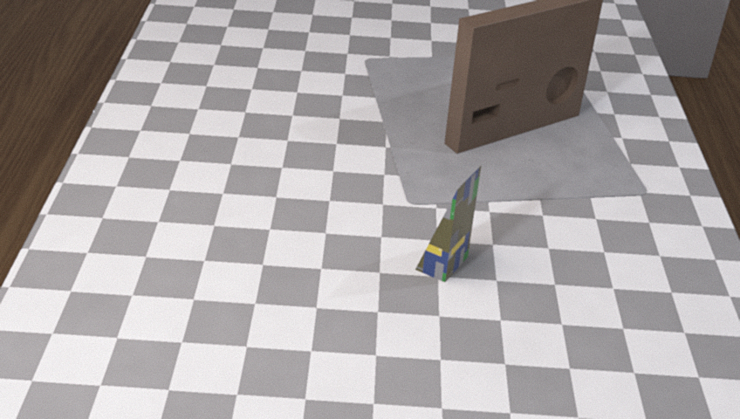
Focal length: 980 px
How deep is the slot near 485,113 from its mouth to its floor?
16 millimetres.
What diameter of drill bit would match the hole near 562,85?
45 millimetres.
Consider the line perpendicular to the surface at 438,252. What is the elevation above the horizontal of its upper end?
0°.
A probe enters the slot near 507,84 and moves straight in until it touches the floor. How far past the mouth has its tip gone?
3 millimetres.
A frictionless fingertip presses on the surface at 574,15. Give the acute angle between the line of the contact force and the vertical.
90°.
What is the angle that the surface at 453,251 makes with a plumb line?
0°.
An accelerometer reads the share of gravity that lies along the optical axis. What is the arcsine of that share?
36°.
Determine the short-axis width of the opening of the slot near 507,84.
8 millimetres.
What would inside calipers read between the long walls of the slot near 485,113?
15 millimetres.
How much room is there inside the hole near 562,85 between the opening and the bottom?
9 millimetres.
